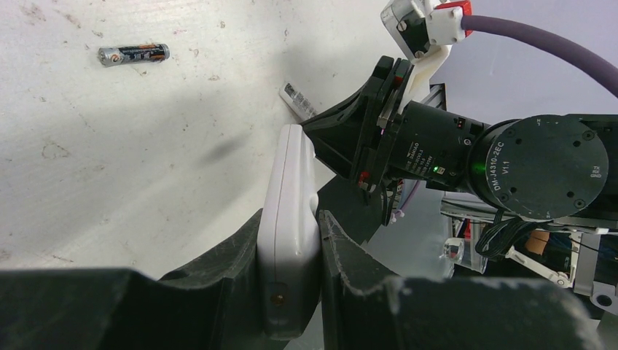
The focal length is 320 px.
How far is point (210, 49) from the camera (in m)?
0.25
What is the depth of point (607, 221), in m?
0.21
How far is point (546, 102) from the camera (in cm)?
60.8
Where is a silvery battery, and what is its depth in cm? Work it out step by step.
Pixel: (114, 56)
Edge pixels: (99, 57), (169, 52)
Size in the image = √((169 − 99)² + (57 − 52)²) = 70 px
True size ≈ 4.2 cm
Depth = focal length × true size / size in the image = 320 × 4.2 / 70 = 19.2 cm
